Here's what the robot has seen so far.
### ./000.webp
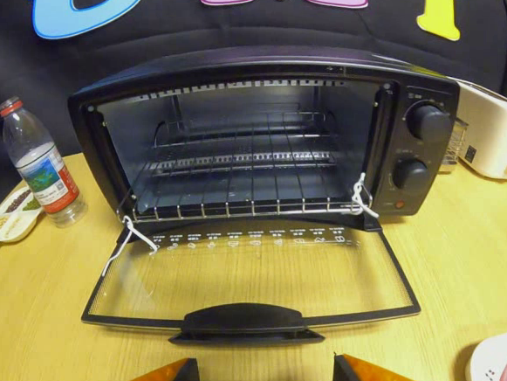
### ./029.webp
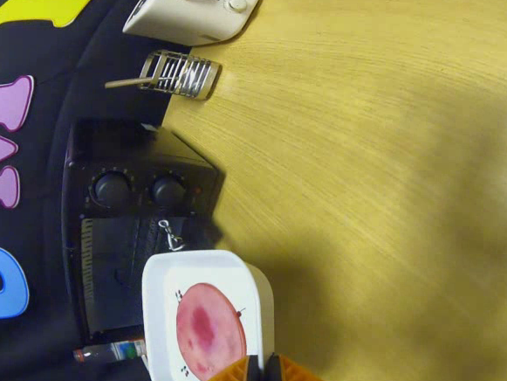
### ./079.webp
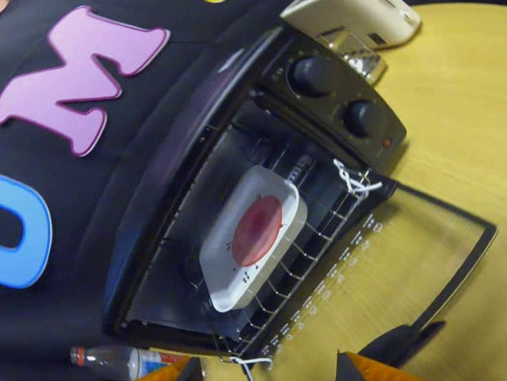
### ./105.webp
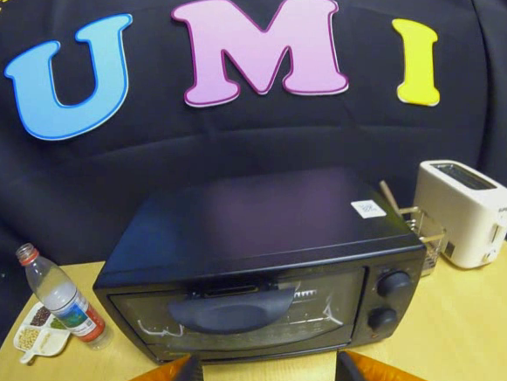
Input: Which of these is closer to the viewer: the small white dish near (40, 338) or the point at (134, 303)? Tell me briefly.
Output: The point at (134, 303).
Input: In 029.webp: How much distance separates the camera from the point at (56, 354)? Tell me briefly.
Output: Looks like 641 mm.
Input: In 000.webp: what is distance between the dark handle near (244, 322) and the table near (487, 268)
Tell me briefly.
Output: ~282 mm
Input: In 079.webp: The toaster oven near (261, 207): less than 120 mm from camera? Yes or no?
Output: no
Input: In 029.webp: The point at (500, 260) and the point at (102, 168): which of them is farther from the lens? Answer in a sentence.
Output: It would be the point at (102, 168).
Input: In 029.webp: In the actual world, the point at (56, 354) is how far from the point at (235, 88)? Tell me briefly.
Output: Somewhere around 1036 mm.
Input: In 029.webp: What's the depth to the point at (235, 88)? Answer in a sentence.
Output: It's 368 mm away.
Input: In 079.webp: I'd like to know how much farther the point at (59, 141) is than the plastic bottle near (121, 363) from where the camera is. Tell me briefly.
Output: About 223 mm.
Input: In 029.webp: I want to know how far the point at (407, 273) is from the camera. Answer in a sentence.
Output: The depth is 191 mm.
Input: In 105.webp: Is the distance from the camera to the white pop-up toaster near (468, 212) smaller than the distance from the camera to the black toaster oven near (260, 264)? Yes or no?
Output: no
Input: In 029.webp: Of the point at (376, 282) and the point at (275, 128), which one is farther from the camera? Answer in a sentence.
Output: The farther one is the point at (275, 128).
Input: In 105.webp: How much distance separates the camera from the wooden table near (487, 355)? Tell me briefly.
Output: Looks like 218 mm.
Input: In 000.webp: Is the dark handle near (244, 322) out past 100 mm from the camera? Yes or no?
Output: yes
